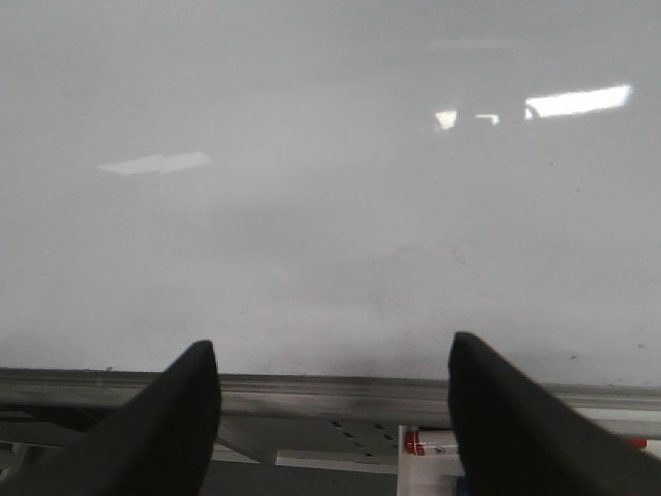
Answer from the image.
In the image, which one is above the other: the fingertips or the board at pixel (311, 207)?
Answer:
the board at pixel (311, 207)
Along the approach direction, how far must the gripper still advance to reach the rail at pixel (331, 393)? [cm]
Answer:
~8.3 cm
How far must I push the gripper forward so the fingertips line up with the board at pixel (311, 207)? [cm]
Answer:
~9.1 cm
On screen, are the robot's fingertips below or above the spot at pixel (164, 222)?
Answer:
below
